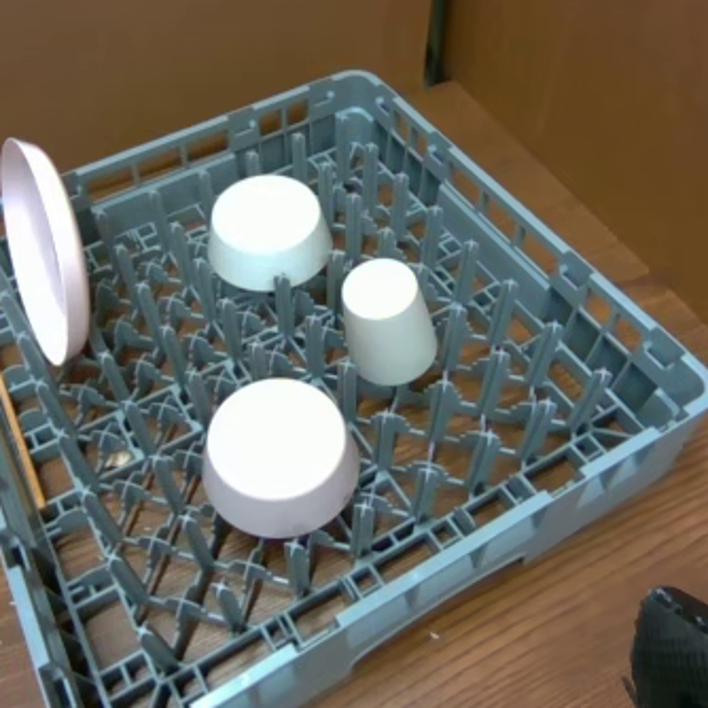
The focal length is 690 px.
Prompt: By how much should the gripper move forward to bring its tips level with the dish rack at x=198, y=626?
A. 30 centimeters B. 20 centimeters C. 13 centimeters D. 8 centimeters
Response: A

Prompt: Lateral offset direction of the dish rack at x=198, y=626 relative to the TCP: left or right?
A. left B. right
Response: A

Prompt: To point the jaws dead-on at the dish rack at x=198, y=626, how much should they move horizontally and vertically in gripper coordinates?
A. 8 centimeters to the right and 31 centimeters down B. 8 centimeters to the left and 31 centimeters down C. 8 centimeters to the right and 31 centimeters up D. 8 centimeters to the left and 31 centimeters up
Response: B

